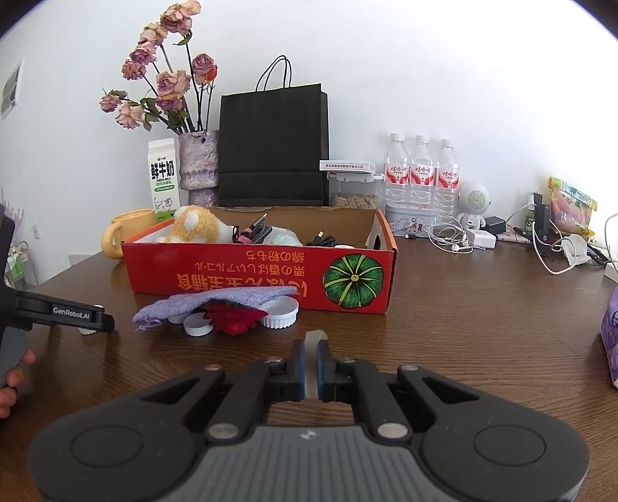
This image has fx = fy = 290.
> What is the distance between the camera and the black paper bag at (272, 150) in metres? Answer in a sentence.
The distance from the camera to the black paper bag at (272, 150) comes out to 0.597 m.
> please estimate depth for the milk carton at (164, 177)
(in metres) Answer in a sentence.
In camera coordinates, the milk carton at (164, 177) has a depth of 0.613 m.
> The purple vase at (199, 170) is it farther from camera than the dark wood-grain bench at (463, 309)? Yes or no?
yes
> Which of these is closer to the viewer: the point at (376, 321) or the point at (447, 275)? Answer in a sentence.
Of the point at (376, 321) and the point at (447, 275), the lower depth value goes to the point at (376, 321).
> Farther one, the point at (281, 169) or the point at (446, 370)? Answer in a sentence.
Of the point at (281, 169) and the point at (446, 370), the more remote from the camera is the point at (281, 169).
> Estimate, in the real 3D scene, the distance from the point at (242, 274) to the dark wood-grain bench at (463, 309). (in metres) Reply in plain English.
Straight-line distance, the point at (242, 274) to the dark wood-grain bench at (463, 309): 0.255 m.
> Assess if the point at (548, 369) is at a larger distance from the camera than the point at (448, 75). Yes or no?
no
